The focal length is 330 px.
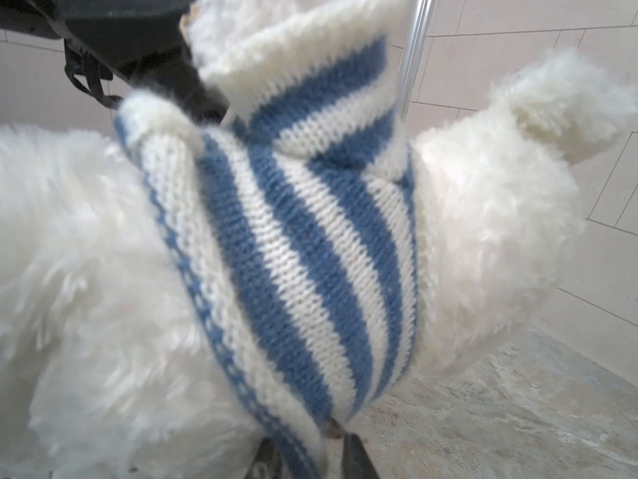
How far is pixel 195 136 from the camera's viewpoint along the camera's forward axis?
0.07m

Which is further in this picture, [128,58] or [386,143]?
[128,58]

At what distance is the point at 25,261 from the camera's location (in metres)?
0.06

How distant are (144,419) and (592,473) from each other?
0.49 meters

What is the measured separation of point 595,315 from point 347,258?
696mm

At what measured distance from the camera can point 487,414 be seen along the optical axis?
1.325 feet

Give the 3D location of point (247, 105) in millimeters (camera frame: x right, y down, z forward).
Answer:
(-16, -26, 72)

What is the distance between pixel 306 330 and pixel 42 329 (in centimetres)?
5.3

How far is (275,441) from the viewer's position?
2.74 inches

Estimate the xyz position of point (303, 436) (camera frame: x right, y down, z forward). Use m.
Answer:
(-0.004, 0.042, 0.072)

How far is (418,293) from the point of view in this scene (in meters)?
0.09

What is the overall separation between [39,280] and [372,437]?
0.36 meters

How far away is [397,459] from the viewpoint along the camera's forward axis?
32.5 cm

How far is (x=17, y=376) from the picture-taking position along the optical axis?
2.47 inches

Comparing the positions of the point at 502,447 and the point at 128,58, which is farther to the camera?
the point at 502,447

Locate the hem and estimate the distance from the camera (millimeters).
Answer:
[207, 316], 60 millimeters

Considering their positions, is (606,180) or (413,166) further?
(606,180)

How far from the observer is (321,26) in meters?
0.07
